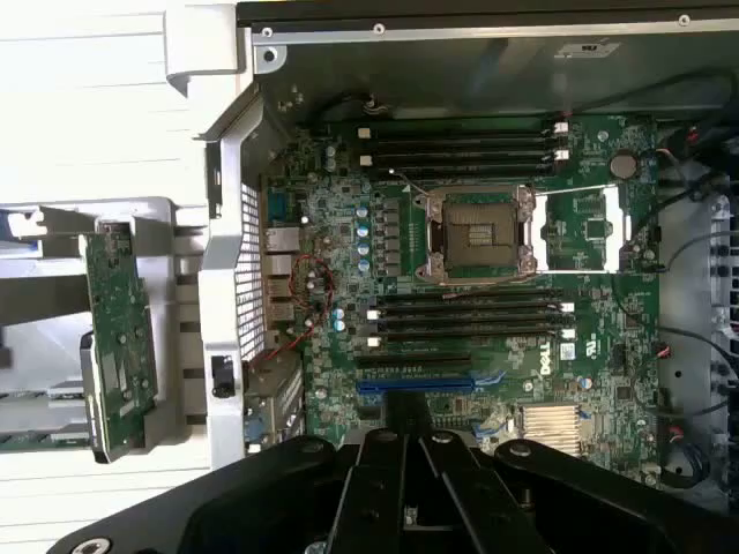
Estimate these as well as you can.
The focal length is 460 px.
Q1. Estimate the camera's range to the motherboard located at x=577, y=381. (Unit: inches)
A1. 14.3

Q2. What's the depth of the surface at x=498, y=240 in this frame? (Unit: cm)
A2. 35.7

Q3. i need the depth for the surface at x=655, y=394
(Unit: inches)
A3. 14.2

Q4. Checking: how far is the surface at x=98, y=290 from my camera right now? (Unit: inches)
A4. 11.9

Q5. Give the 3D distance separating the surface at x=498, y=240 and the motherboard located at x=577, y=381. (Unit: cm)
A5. 13.0

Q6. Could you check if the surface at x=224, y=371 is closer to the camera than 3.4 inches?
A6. No

